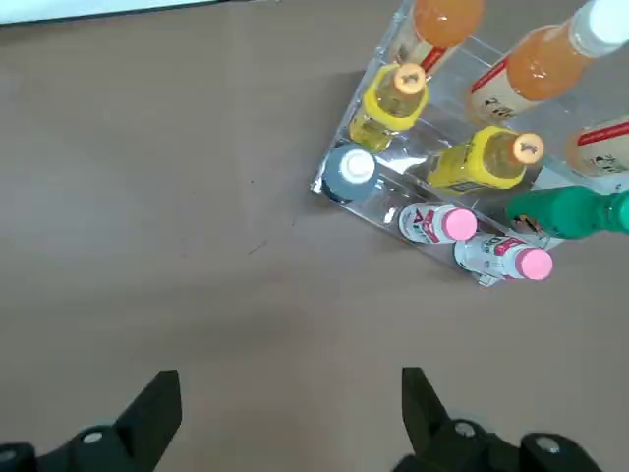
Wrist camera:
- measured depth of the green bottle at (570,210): 0.438 metres.
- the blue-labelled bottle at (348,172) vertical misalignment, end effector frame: Up: 0.096 metres.
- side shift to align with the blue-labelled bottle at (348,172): Right: 0.045 metres.
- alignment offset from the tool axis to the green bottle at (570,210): Right: 0.303 metres, then up: 0.052 metres.
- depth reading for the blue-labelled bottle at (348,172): 0.438 metres.
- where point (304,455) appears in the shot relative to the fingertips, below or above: Below.
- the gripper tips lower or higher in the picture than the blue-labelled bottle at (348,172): Lower.
